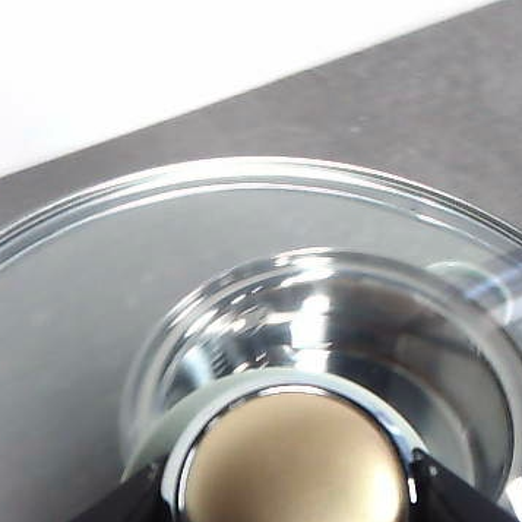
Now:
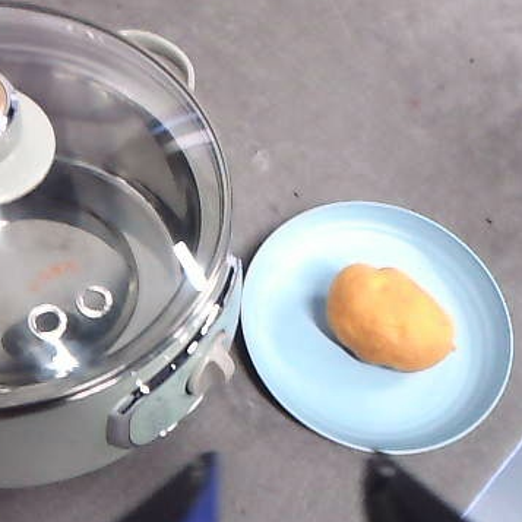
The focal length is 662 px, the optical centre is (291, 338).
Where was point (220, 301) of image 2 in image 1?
out of view
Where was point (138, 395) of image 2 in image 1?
out of view
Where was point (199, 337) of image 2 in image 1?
out of view
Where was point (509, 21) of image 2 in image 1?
out of view
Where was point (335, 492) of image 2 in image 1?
out of view
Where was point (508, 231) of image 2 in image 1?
out of view
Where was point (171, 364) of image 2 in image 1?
out of view
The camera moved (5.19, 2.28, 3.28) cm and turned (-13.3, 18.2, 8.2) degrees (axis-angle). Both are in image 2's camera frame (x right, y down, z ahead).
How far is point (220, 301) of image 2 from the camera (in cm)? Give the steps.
Same point in image 1: out of view, so can't triangulate
Depth ~ 35.2 cm
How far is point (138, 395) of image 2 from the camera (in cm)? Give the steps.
Same point in image 1: out of view, so can't triangulate
Depth ~ 32.5 cm
